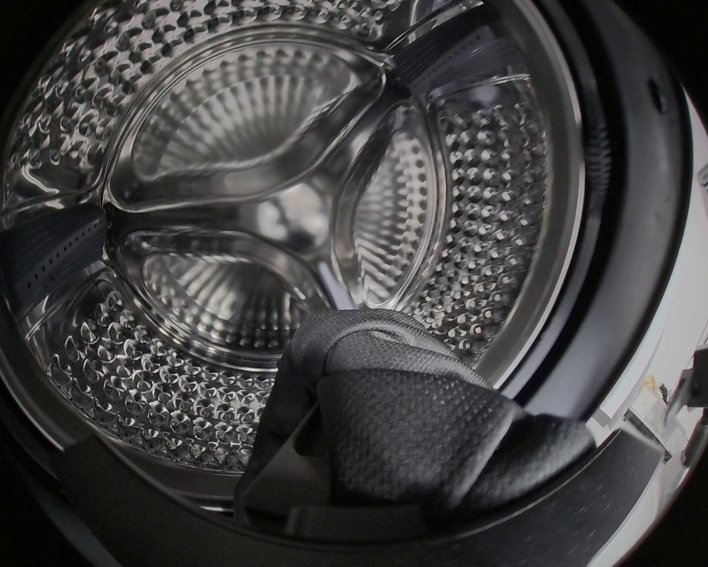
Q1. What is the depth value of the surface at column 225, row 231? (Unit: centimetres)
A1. 19.2cm

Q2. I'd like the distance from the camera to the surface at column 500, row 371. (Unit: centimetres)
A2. 22.7cm

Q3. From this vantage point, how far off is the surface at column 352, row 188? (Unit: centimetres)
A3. 21.4cm

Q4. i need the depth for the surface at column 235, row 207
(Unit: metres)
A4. 0.182m

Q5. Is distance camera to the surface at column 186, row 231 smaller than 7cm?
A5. no

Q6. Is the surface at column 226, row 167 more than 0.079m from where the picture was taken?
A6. yes

